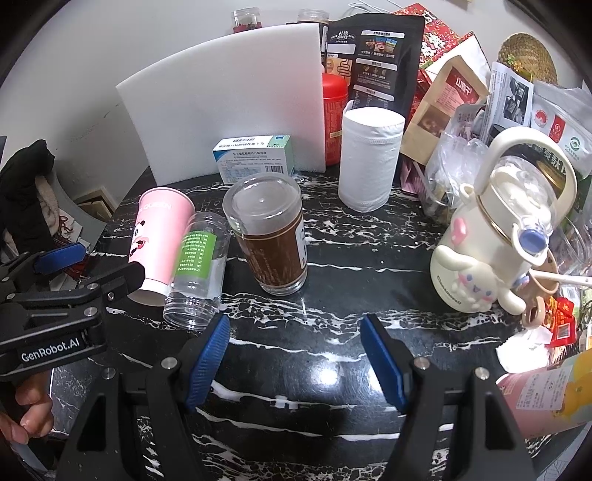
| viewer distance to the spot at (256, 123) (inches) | 12.1 |
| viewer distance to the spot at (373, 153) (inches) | 9.0 |
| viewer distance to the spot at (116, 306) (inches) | 10.0 |
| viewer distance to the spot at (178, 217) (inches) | 10.2 |
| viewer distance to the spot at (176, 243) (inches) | 9.9 |
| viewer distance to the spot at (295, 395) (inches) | 7.3 |
